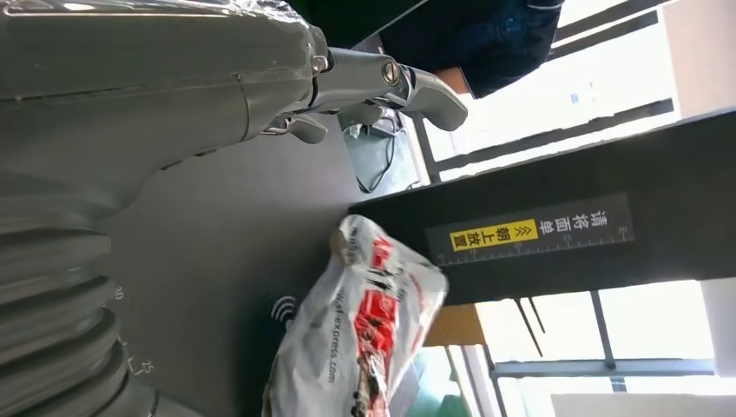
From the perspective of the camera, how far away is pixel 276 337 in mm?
328

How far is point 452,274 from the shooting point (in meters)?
0.439

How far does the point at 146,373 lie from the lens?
22.2cm
